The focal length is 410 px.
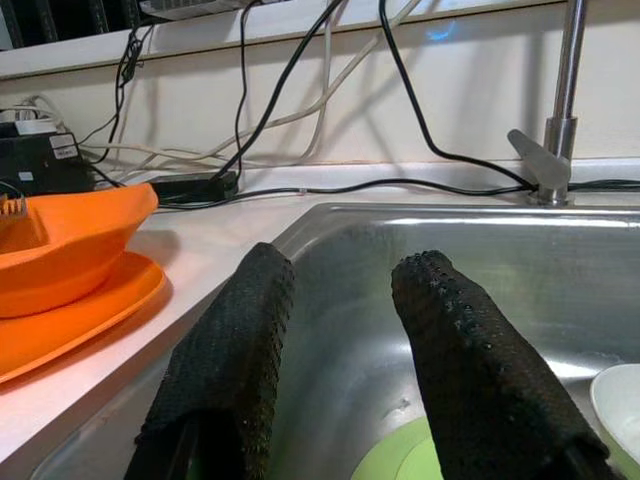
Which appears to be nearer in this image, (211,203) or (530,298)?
(530,298)

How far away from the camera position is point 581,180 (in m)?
0.46

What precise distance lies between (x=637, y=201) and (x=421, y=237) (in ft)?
0.76

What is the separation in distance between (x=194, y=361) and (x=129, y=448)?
5.71 inches

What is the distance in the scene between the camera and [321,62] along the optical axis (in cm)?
51.6

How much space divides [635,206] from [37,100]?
0.90m

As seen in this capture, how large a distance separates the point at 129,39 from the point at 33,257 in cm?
43.9

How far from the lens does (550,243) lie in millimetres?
409

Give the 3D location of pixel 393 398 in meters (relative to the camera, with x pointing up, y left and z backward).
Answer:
(-0.178, -0.079, -0.438)

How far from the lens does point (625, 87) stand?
427 mm

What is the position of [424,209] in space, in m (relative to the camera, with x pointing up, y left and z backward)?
(0.029, -0.116, -0.451)

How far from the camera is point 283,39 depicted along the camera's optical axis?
1.669 feet

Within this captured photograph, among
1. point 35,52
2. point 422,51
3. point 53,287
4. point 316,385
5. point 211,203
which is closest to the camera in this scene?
point 53,287

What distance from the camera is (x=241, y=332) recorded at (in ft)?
0.22

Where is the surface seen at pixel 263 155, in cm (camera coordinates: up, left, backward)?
(11.8, 8.5, -59.2)

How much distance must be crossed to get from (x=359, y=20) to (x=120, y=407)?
0.44 m

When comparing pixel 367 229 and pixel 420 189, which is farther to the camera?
pixel 420 189

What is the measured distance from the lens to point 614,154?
457 mm

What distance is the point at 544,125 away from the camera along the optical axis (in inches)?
18.35

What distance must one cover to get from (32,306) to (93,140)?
504 millimetres

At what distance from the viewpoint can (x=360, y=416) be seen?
16.35 inches

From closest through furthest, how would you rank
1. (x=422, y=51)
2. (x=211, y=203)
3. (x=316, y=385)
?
1. (x=316, y=385)
2. (x=422, y=51)
3. (x=211, y=203)
